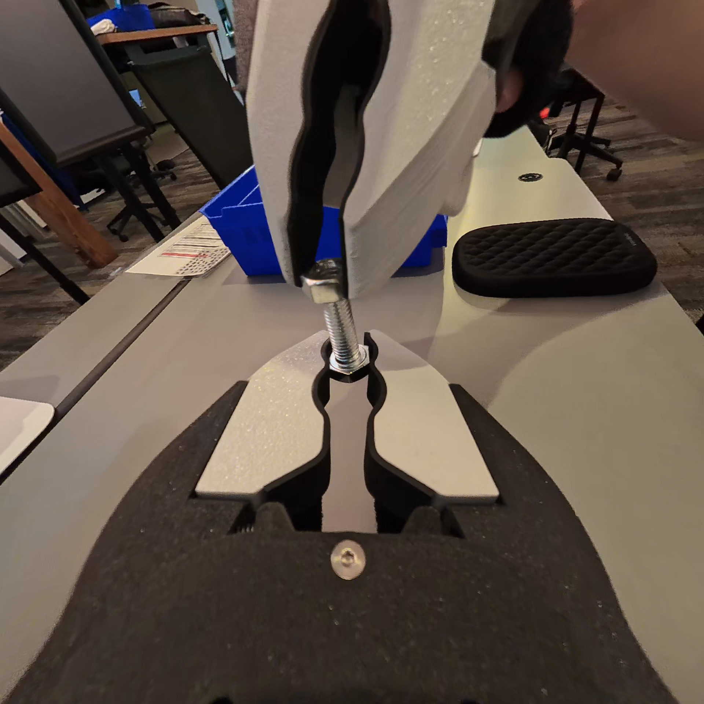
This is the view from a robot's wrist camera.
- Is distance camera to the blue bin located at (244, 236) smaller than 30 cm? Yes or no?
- no
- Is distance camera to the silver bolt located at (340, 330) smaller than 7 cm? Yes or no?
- no
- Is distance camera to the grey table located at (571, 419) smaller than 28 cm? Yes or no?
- yes
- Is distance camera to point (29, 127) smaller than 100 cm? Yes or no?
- yes
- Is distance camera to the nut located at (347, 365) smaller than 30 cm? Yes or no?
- yes
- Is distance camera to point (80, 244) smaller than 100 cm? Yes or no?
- no
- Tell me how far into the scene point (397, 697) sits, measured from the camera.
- 3.7 cm
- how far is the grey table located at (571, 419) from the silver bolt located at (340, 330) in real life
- 20.3 cm
